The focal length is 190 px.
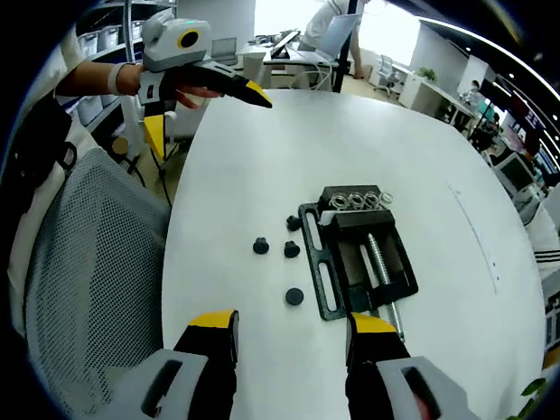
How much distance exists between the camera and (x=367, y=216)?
0.20 metres

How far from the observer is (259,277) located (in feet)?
0.65

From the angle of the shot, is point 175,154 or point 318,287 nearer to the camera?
point 318,287

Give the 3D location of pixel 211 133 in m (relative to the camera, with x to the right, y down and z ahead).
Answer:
(-0.144, -0.163, 0.363)

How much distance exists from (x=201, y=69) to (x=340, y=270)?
0.981 ft

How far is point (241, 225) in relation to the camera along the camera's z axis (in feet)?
0.78

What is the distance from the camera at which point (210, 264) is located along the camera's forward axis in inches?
8.08

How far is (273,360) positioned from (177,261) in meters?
0.16

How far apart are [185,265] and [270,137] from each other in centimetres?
26.9

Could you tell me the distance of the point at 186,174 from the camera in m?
0.29

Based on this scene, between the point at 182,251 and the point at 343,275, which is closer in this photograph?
the point at 343,275

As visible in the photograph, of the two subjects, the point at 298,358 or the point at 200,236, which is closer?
the point at 298,358

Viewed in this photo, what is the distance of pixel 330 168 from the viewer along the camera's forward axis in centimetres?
30.5

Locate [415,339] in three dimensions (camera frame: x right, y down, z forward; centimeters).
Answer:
(16.1, 15.3, 14.7)

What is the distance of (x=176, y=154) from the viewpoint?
1462 mm

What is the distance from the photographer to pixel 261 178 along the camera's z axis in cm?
28.5

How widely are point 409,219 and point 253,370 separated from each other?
294 mm

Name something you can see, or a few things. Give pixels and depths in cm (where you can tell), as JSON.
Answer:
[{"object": "stopper", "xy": [295, 297], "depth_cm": 17.8}, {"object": "vise", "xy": [361, 250], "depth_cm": 18.9}, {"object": "grey mesh chair", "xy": [91, 282]}]
